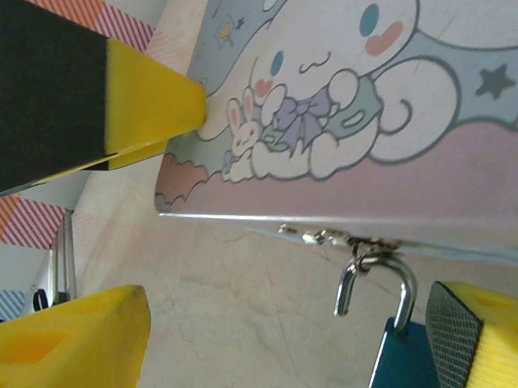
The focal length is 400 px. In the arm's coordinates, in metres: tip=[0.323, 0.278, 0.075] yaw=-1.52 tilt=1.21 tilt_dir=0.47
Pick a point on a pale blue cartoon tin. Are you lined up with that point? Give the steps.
Pale blue cartoon tin: at (438, 63)
Where the gripper would land if it went straight down: (378, 320)
Offset right in the picture ≈ 0.053 m
Offset up in the picture ≈ 0.030 m
Picture right, in the arm's axes = (cos(yaw), sin(yaw)) = (cos(-1.52), sin(-1.52)) = (0.051, -0.999)
Picture up, in the arm's axes = (-sin(yaw), cos(yaw)) = (0.999, 0.051)
Move = offset right × picture right + offset up × picture up = 0.053 × (0.051, -0.999) + 0.030 × (0.999, 0.051) = (0.033, -0.051) m
New position = tip + move = (0.323, 0.278) + (0.033, -0.051) = (0.356, 0.227) m
Distance to move = √(0.033² + (-0.051)²) = 0.061 m
Lined up (within 0.02 m)? 0.061 ≥ 0.02, so no
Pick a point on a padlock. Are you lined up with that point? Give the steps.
Padlock: at (404, 367)
Where the gripper would land if it went straight down: (378, 320)
Offset right in the picture ≈ 0.004 m
Offset up in the picture ≈ -0.012 m
Picture right, in the arm's axes = (cos(yaw), sin(yaw)) = (cos(-1.52), sin(-1.52)) = (0.051, -0.999)
Picture up, in the arm's axes = (-sin(yaw), cos(yaw)) = (0.999, 0.051)
Move = offset right × picture right + offset up × picture up = 0.004 × (0.051, -0.999) + (-0.012) × (0.999, 0.051) = (-0.012, -0.005) m
New position = tip + move = (0.323, 0.278) + (-0.012, -0.005) = (0.311, 0.273) m
Distance to move = √((-0.012)² + (-0.005)²) = 0.013 m
Lined up (within 0.02 m)? 0.013 < 0.02, so yes
